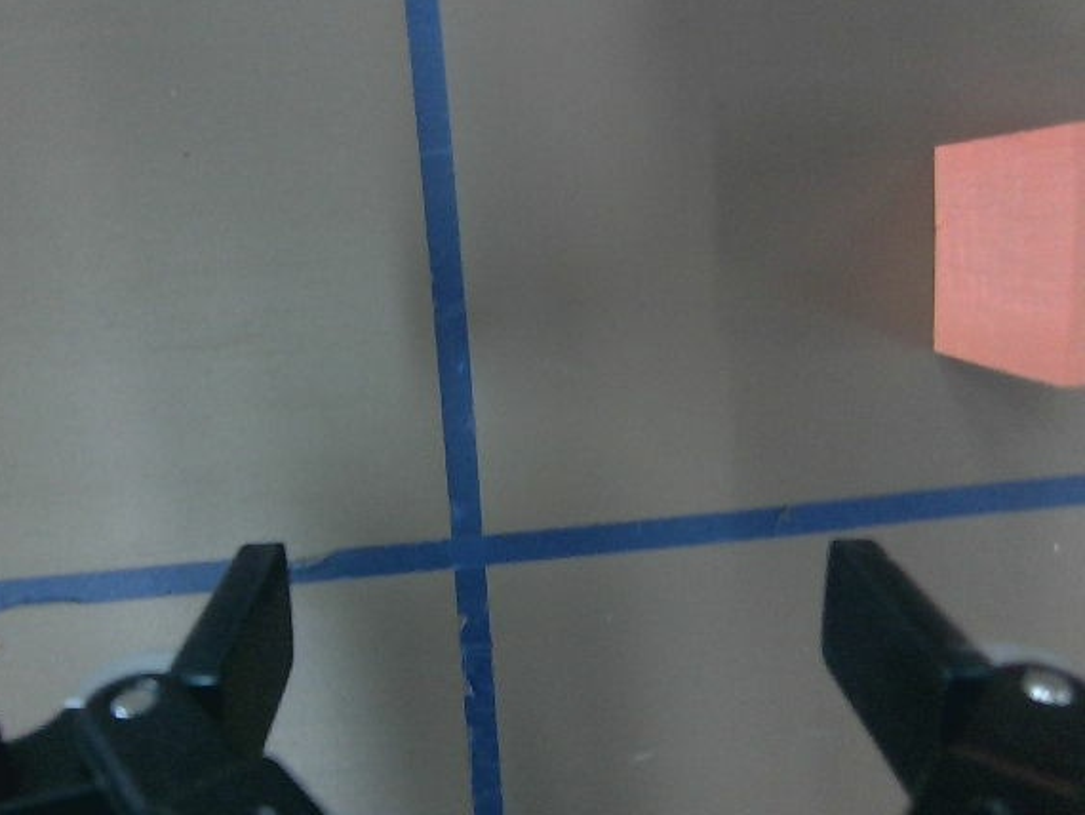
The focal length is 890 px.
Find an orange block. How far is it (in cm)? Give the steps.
Position in the image: (1011, 191)
Edge pixels: (1009, 136), (1009, 372)
Size in pixels = 372 - 136 = 236 px
Physical size ≈ 6.3 cm
Depth = focal length * physical size / size in pixels = 890 * 6.3 / 236 = 23.8 cm
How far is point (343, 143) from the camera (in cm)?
26.2
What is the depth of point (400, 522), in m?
0.278
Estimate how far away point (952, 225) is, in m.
0.262
